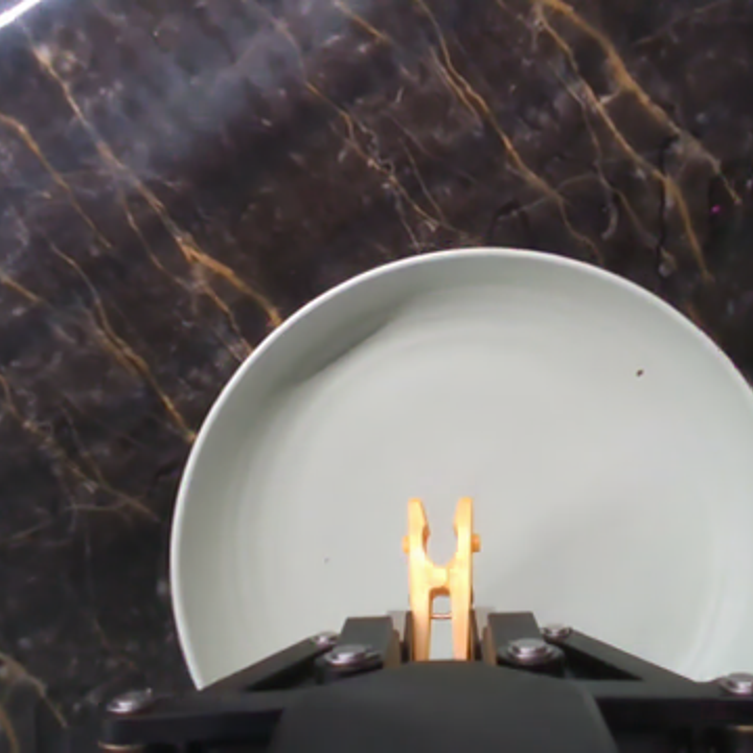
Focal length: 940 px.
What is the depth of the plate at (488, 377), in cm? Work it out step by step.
Real span ≈ 12.1 cm
Opposite edges: (482, 249), (486, 605)
Span in the image = √((486 − 482)² + (605 − 249)²) = 356 px
Depth = focal length × real span ÷ span in the image = 940 × 12.1 ÷ 356 = 31.9 cm
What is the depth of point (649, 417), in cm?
31.9
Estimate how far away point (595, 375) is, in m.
0.318
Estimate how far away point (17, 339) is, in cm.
32.0
